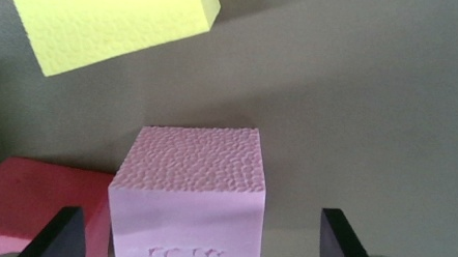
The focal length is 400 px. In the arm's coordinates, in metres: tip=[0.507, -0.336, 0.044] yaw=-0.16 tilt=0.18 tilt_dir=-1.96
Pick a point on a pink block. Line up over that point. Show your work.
Pink block: at (188, 188)
Going straight down, the gripper lands at: (201, 230)
Offset right in the picture ≈ -0.004 m
Offset up in the picture ≈ 0.023 m
Picture right, in the arm's axes = (cos(yaw), sin(yaw)) = (cos(-0.16), sin(-0.16)) = (0.987, -0.159)
Picture up, in the arm's axes = (-sin(yaw), cos(yaw)) = (0.159, 0.987)
Move = offset right * picture right + offset up * picture up = -0.004 * (0.987, -0.159) + 0.023 * (0.159, 0.987) = (0.000, 0.023) m
Target = tip + move = (0.507, -0.336) + (0.000, 0.023) = (0.507, -0.313) m
Length of the move = sqrt(0.000^2 + 0.023^2) = 0.023 m
Lined up already (within 0.02 m)? 0.023 >= 0.02, so no
